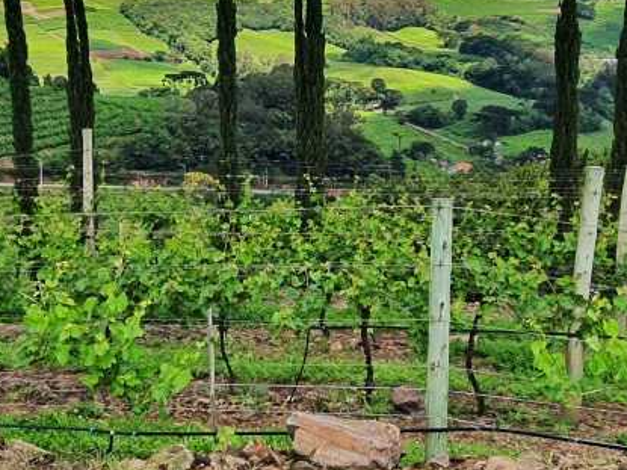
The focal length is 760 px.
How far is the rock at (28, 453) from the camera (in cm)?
438.7
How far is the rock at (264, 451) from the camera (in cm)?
423.8
